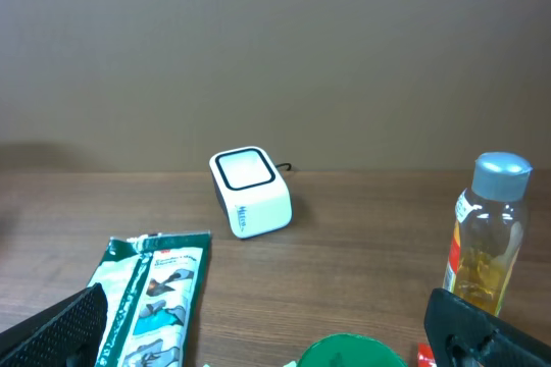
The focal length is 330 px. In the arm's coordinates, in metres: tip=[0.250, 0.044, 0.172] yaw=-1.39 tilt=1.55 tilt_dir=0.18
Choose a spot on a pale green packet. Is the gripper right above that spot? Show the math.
Pale green packet: at (150, 273)
Where the gripper would land: below the picture
Error right in the picture ≈ -0.150 m
Error up in the picture ≈ 0.225 m
Picture right, in the arm's axes = (cos(yaw), sin(yaw)) = (cos(-1.39), sin(-1.39)) = (0.180, -0.984)
Picture up, in the arm's axes = (-sin(yaw), cos(yaw)) = (0.984, 0.180)
Move = error right × picture right + error up × picture up = -0.150 × (0.180, -0.984) + 0.225 × (0.984, 0.180) = (0.194, 0.188) m
New position = tip + move = (0.250, 0.044) + (0.194, 0.188) = (0.444, 0.232) m
Length of the move = √(0.194² + 0.188²) = 0.270 m
Lined up (within 0.02 m)? 0.270 ≥ 0.02, so no
